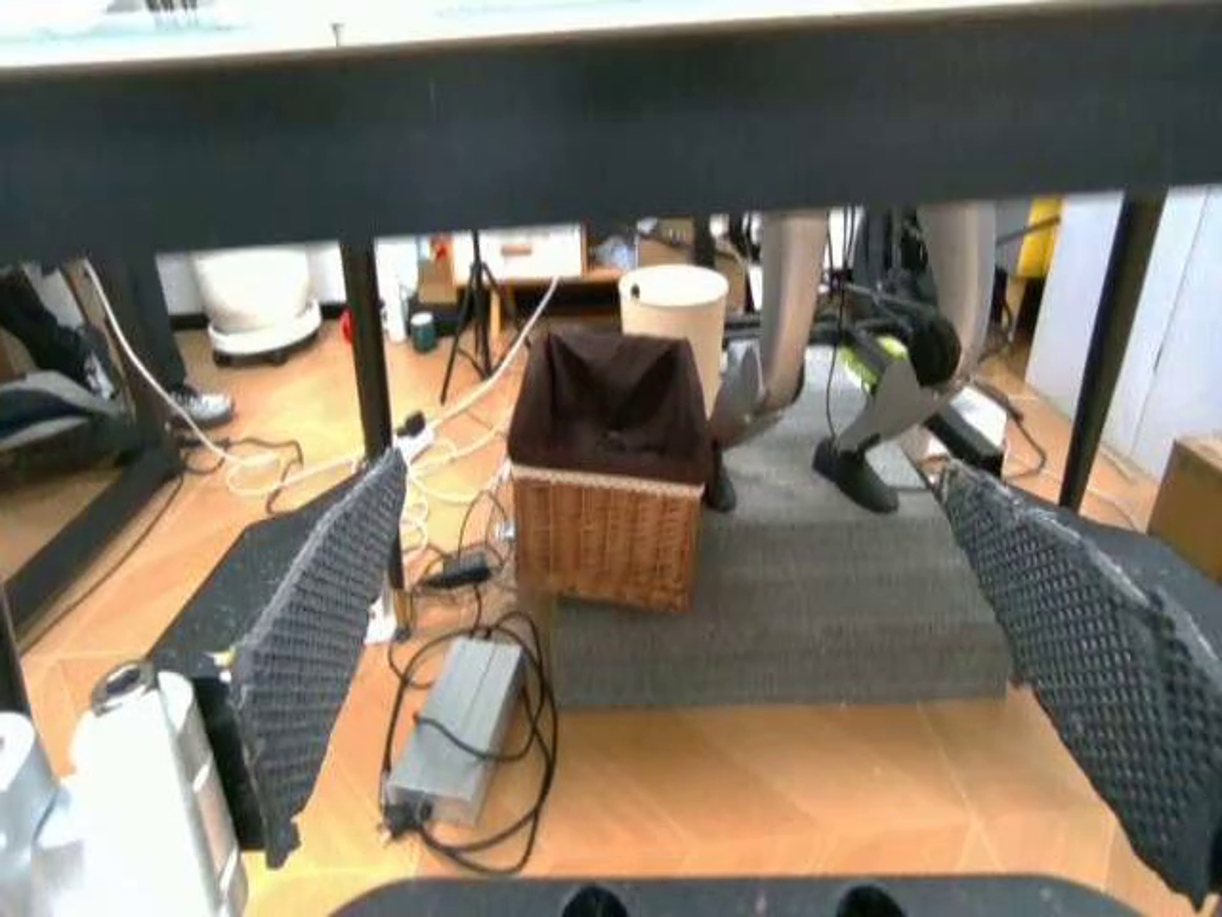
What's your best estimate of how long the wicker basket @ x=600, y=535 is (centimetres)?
Somewhere around 29.5 centimetres.
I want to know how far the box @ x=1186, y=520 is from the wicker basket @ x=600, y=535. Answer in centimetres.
They're about 117.1 centimetres apart.
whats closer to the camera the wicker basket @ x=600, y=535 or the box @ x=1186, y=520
The nearer one is the wicker basket.
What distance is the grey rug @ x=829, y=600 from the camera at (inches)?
Approximately 42.0 inches.
